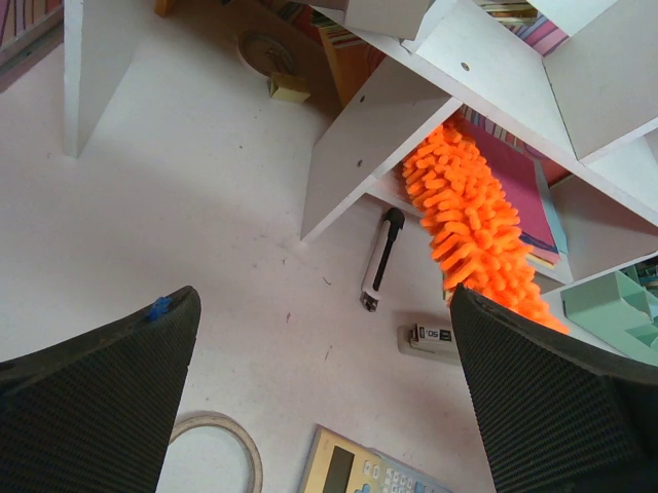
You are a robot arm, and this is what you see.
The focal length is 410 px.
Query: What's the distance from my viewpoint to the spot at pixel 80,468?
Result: It's 79 millimeters away.
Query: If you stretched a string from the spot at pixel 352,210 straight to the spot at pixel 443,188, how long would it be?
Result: That's roughly 208 millimeters.
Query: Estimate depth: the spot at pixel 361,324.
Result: Around 458 millimeters.
